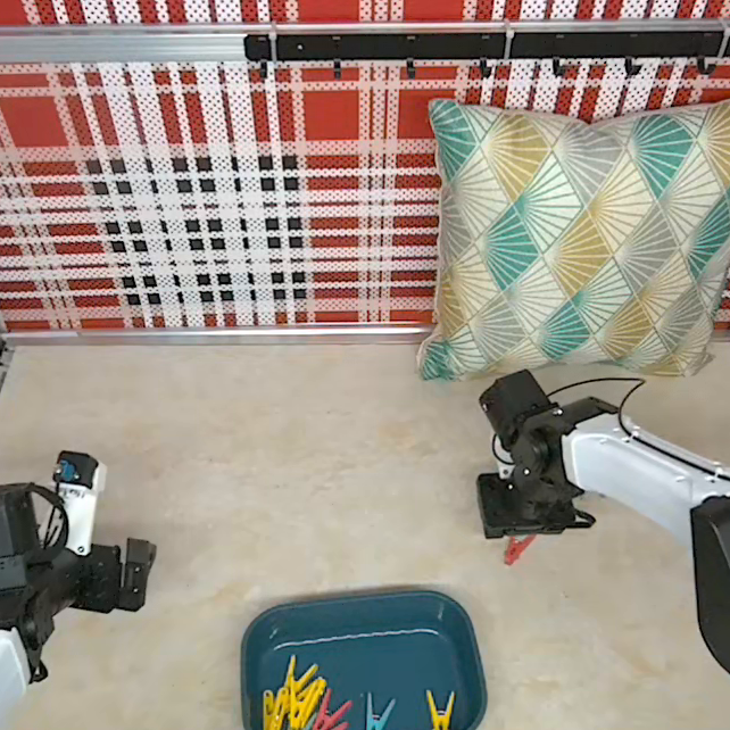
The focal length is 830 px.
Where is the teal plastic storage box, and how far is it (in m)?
(426, 639), 0.933 m
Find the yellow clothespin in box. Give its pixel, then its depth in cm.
(295, 703), 86.7 cm
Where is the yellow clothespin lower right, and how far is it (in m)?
(440, 719), 0.866 m
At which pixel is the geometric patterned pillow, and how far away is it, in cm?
(603, 242), 95.6 cm
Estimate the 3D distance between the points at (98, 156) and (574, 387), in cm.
65.7
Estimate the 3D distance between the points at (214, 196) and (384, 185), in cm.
22.7
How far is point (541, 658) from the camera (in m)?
0.93
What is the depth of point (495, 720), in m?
0.88
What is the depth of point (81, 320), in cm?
128.2
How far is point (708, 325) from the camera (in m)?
1.12
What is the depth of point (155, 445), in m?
1.11
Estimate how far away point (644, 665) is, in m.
0.91
